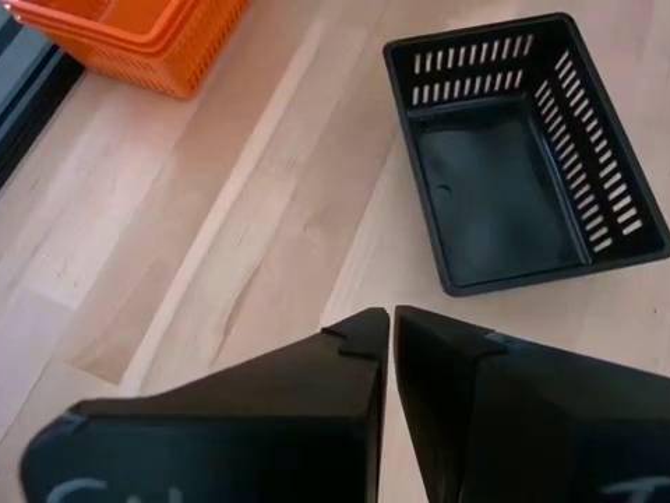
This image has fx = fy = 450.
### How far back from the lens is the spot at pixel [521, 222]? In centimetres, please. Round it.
32 cm

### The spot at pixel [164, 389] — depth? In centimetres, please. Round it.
29 cm

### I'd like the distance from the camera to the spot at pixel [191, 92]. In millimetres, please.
388 mm

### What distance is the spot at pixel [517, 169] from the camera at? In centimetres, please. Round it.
34 cm

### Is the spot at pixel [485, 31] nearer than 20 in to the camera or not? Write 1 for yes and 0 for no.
1

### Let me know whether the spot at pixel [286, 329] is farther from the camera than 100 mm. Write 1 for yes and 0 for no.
1

